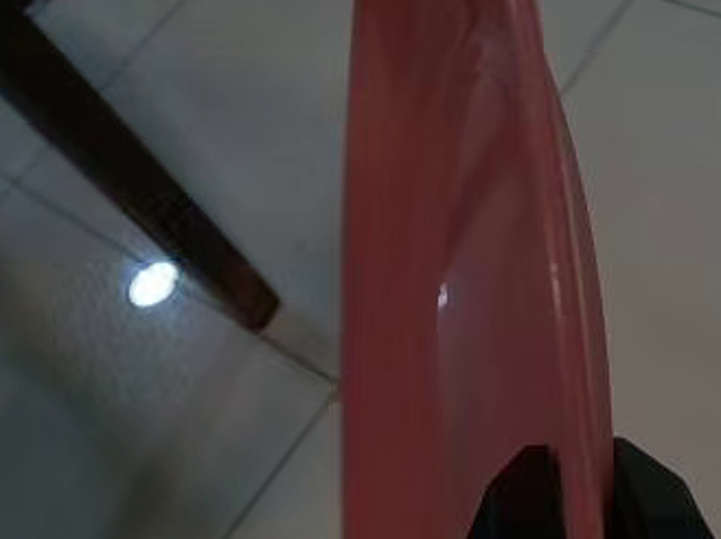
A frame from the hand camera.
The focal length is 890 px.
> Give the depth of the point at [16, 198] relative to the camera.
1130mm
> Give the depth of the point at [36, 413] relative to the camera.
972mm
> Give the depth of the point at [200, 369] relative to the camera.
925mm
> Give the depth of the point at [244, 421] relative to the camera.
881mm
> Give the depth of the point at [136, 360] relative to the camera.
956mm
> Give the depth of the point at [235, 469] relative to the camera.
862mm
